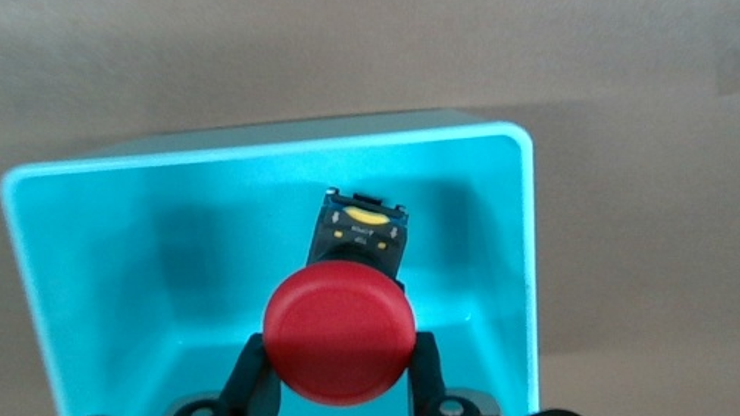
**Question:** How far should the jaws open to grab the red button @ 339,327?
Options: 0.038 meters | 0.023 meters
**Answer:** 0.038 meters

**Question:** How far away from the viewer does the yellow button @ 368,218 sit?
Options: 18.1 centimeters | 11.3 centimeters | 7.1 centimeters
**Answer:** 18.1 centimeters

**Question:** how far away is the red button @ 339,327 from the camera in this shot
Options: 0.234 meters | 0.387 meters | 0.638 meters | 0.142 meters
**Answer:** 0.142 meters

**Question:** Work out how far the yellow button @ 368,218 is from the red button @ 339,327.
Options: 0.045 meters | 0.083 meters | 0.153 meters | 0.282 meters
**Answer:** 0.045 meters

